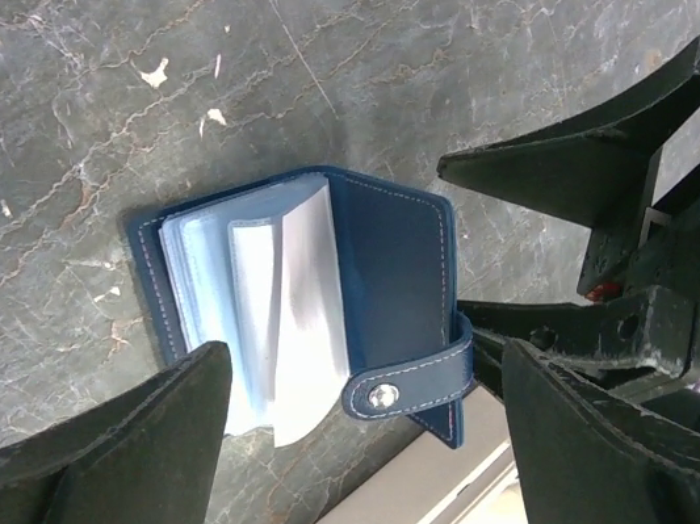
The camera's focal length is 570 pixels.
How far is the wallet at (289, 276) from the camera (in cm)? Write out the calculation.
Real span ≈ 12.3 cm
Edges: (127, 229), (470, 329)
Apparent span = √((470 - 127)² + (329 - 229)²) = 357 px
Depth = focal length · real span / apparent span = 570 · 12.3 / 357 = 19.6 cm
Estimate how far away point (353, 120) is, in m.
0.246
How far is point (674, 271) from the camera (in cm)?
17.2
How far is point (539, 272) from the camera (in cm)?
37.9
